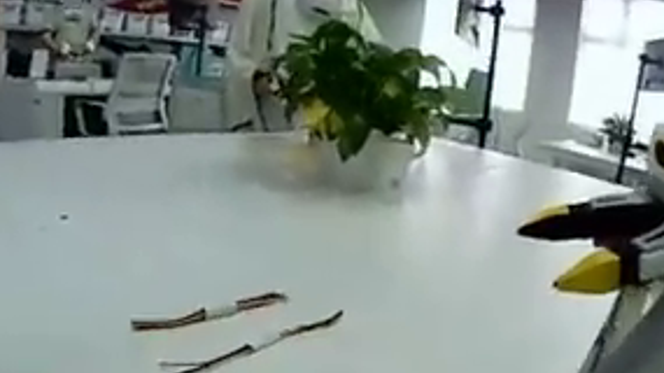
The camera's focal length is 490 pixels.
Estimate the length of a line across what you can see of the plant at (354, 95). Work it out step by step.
Real size ≈ 34.6 cm
Endpoints: (276, 66), (436, 125)
Apparent size = √((436 − 276)² + (125 − 66)²) = 171 px
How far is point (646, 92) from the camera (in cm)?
252.5
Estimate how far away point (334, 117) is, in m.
0.884
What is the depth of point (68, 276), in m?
0.452
